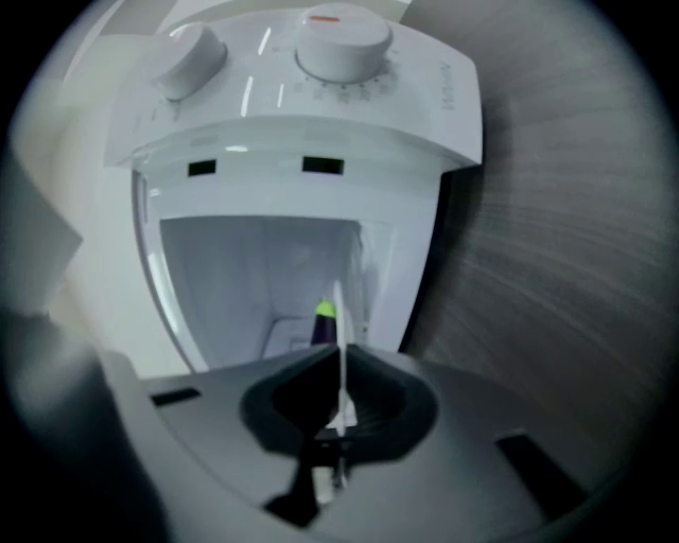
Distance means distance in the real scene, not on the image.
Operator: Distance, the point at (376,212) to the point at (466,286)?
Robot: 8.0 centimeters
Operator: What's the depth to the point at (454,327)?
Robot: 10.0 centimeters
Operator: For the log: distance between the point at (258,171) and the point at (312,302)?
Robot: 36.3 centimeters
Operator: What's the straight distance from the point at (303,293) over to the point at (387,123)?
Robot: 38.3 centimeters
Operator: Who's farther from the camera here, the point at (376,212) or the point at (387,123)?
Robot: the point at (376,212)
